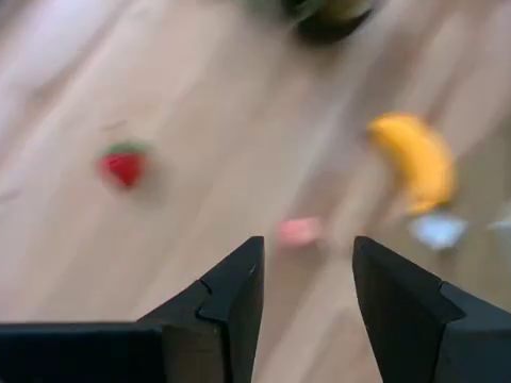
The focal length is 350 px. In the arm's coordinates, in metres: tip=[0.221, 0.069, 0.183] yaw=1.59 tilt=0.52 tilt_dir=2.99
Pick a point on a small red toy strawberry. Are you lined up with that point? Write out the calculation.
Small red toy strawberry: pixel (124, 160)
Spot straight below the gripper: (274, 253)
Error right in the picture: about -0.125 m
Error up in the picture: about 0.075 m
Picture right, in the arm's axes = (cos(yaw), sin(yaw)) = (cos(1.59), sin(1.59)) = (-0.019, 1.000)
Picture up, in the arm's axes = (-sin(yaw), cos(yaw)) = (-1.000, -0.019)
Move = error right * picture right + error up * picture up = -0.125 * (-0.019, 1.000) + 0.075 * (-1.000, -0.019) = (-0.073, -0.126) m
Target = tip + move = (0.221, 0.069) + (-0.073, -0.126) = (0.148, -0.057) m
Length of the move = sqrt((-0.073)^2 + (-0.126)^2) = 0.146 m
Lined up (within 0.02 m)? 0.146 >= 0.02, so no
